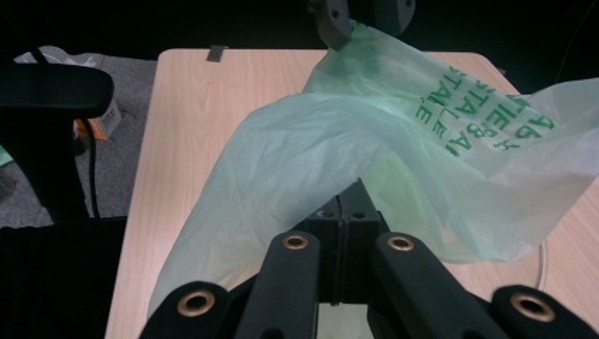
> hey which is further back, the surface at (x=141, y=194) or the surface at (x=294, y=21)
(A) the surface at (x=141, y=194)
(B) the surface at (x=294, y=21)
(B)
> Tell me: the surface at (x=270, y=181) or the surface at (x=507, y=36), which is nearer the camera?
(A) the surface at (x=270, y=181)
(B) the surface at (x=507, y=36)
(A)
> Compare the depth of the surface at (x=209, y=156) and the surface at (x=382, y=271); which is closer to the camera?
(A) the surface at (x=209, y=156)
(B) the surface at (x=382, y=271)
(B)
